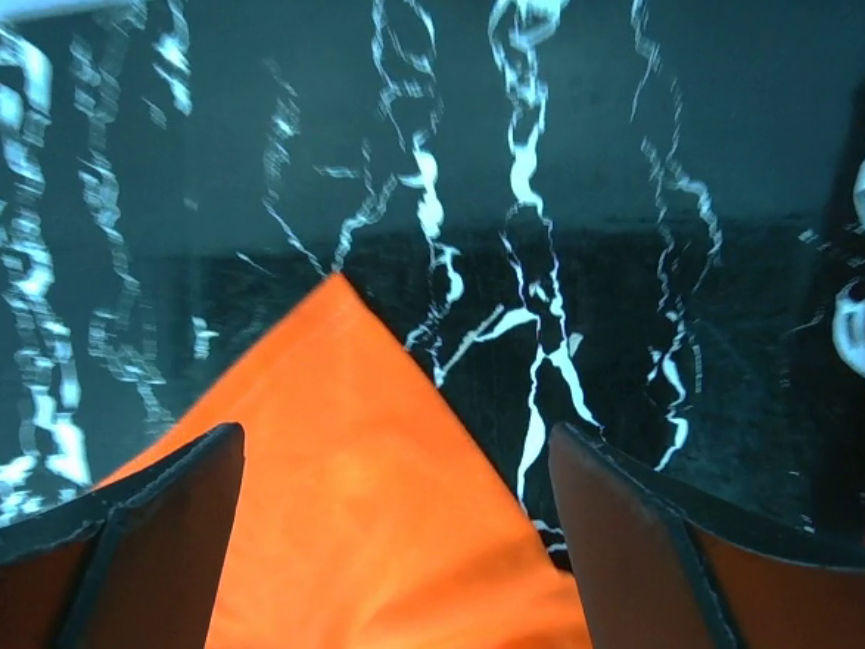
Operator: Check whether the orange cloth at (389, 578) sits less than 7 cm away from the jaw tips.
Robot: no
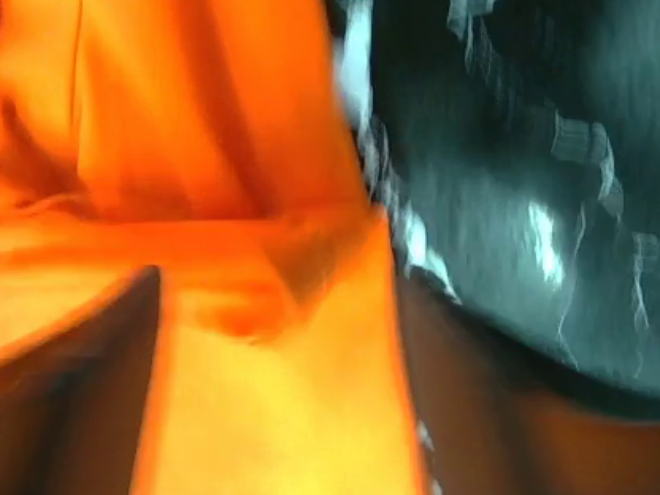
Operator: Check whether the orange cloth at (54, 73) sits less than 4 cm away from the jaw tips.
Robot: no
